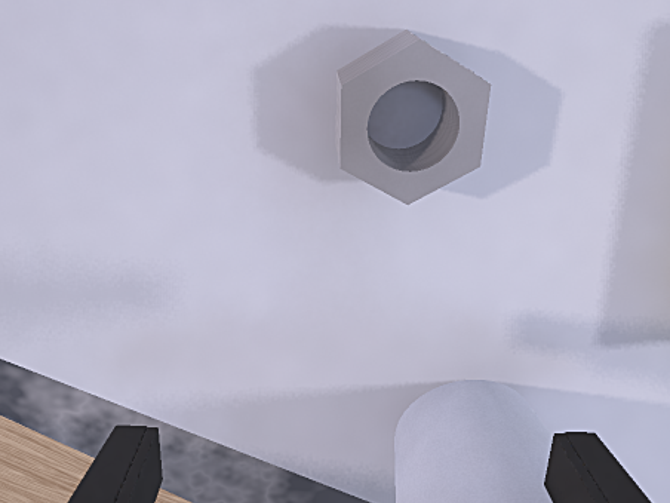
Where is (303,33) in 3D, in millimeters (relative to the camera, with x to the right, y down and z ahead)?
(-9, -60, 159)

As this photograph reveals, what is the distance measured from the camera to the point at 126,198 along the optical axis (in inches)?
7.02

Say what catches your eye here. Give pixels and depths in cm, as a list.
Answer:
- nut (439,147): 16.3 cm

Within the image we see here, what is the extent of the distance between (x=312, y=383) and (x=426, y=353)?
44 mm

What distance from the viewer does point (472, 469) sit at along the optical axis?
0.585 feet

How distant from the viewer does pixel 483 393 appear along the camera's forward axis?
212 mm

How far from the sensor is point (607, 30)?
163mm

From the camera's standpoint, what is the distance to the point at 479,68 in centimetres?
16.6

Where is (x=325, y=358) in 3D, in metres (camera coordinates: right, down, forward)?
(-0.004, 0.039, 0.212)

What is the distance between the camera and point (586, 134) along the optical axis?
177 millimetres

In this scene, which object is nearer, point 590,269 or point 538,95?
point 538,95

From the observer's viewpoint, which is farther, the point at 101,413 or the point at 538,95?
the point at 101,413

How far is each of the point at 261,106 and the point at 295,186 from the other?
0.03 metres

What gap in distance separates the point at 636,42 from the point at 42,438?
1.12 m

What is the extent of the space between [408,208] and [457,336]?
0.06 metres

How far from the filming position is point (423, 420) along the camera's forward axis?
210 mm

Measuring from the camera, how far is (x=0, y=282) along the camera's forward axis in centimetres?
19.0
